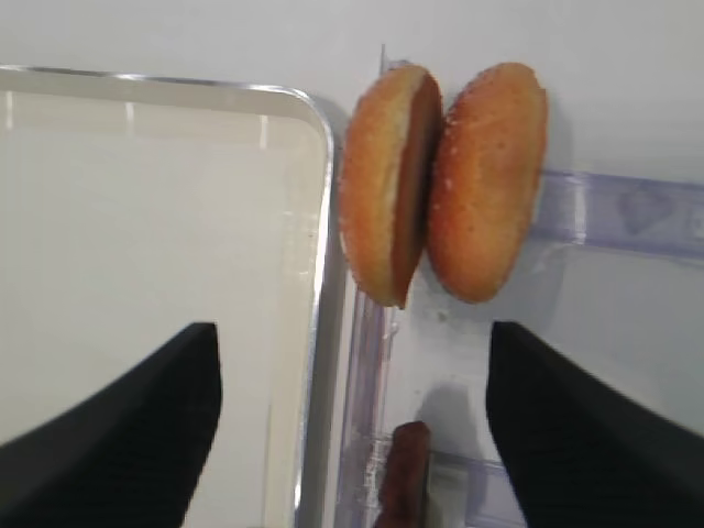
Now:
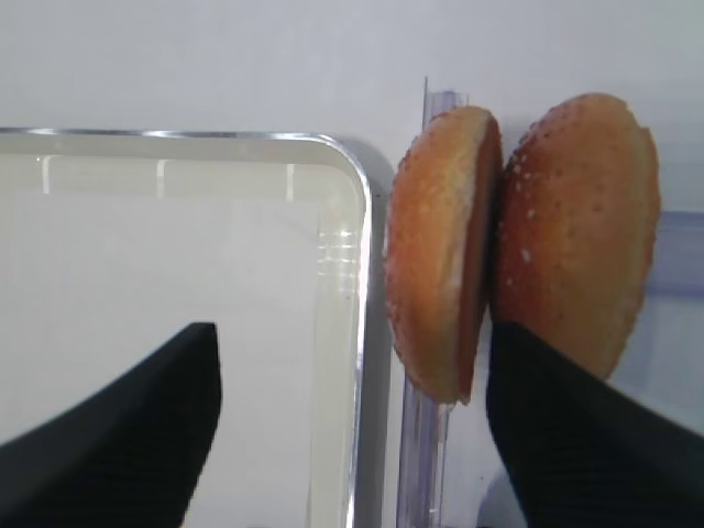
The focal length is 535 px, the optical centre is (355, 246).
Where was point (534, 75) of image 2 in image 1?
[476, 50]
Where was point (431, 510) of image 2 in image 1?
[371, 417]
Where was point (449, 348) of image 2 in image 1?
[384, 251]
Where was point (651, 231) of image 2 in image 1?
[539, 165]
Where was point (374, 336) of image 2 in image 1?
[330, 268]
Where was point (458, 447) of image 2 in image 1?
[396, 364]
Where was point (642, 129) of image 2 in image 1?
[541, 89]
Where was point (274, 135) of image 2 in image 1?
[250, 86]
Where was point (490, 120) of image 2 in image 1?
[427, 76]
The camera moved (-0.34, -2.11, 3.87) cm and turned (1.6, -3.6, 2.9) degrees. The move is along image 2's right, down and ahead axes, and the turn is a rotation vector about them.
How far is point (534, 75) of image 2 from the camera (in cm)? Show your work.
In image 1: (476, 50)
Lens distortion: small
Without the rotation = (476, 50) rotated by (-1.6, 3.6, -2.9) degrees = (501, 57)
Disparity in x = 501 − 534 = -33 px
Pixels from centre = 501 − 355 = 146 px
Depth = (focal length × move right − pixels from centre × move ahead) / disparity = (535 × (-0.34) − 146 × 3.87) / (-33) = (-181.9 − 565.02) / (-33) = -746.92 / (-33) = 22.6 cm
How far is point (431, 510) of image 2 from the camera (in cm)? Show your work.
In image 1: (371, 417)
Lens distortion: small
Without the rotation = (371, 417) rotated by (-1.6, 3.6, -2.9) degrees = (414, 433)
Disparity in y = 433 − 510 = -77 px
Pixels from centre = 433 − 246 = 187 px
Depth = (focal length × move down − pixels from centre × move ahead) / disparity = (535 × (-2.11) − 187 × 3.87) / (-77) = (-1128.85 − 723.69) / (-77) = -1852.54 / (-77) = 24.1 cm
